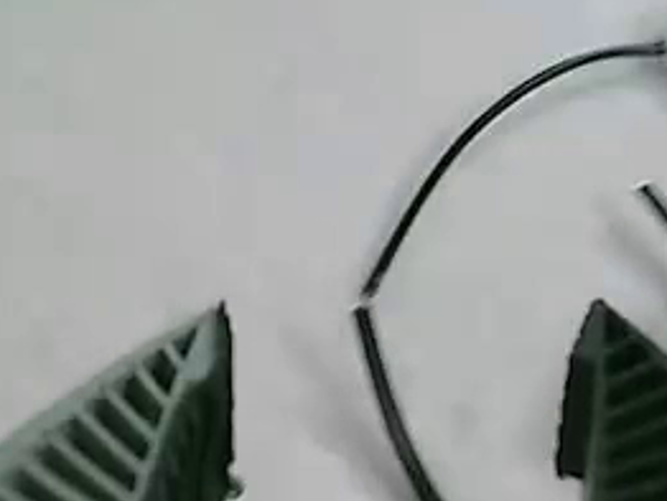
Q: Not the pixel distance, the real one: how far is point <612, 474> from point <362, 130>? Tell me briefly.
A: approx 10.4 inches
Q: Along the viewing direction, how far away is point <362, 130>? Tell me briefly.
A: Maybe 14.3 inches.
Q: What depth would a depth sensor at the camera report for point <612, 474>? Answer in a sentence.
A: Its depth is about 4.2 inches.
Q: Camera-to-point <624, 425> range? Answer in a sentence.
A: Point <624, 425> sits about 4.5 inches away.
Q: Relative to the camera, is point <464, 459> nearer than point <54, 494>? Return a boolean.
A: false
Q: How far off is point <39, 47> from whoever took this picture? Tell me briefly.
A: About 15.2 inches from the camera.
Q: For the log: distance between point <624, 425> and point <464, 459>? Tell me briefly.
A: Approximately 8.0 inches.
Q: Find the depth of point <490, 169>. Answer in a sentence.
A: Its depth is about 14.2 inches.
